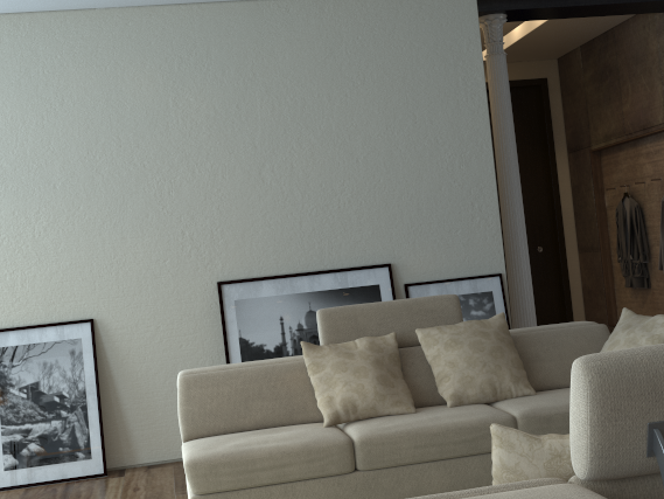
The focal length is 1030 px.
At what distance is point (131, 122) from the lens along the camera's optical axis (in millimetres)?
6825

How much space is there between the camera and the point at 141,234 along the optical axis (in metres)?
6.81

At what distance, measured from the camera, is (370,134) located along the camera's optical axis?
7.08 m

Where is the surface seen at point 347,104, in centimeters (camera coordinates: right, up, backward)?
(10, 99, -706)

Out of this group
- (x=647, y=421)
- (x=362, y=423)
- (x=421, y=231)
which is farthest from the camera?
(x=421, y=231)

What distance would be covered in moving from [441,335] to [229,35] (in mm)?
2738

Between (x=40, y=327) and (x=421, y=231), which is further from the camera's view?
(x=421, y=231)

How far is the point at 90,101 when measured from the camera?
22.3 feet

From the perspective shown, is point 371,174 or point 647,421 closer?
point 647,421

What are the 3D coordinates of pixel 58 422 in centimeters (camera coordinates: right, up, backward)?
(-172, -109, -658)

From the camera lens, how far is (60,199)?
6737 millimetres

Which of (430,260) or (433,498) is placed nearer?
(433,498)

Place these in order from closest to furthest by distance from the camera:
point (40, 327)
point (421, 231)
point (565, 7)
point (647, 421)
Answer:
point (647, 421) < point (40, 327) < point (421, 231) < point (565, 7)

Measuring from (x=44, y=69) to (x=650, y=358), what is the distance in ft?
18.0

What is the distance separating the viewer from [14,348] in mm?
6630

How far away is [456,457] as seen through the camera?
15.9 feet

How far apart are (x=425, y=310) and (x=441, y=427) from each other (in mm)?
891

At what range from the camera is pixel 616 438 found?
2053 millimetres

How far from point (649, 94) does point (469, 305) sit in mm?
2805

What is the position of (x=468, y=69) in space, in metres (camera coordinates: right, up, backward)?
(0.96, 1.26, -7.21)

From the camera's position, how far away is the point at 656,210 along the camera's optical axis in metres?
8.88

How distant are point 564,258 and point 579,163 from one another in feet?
3.20

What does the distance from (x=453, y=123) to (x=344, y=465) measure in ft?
10.4
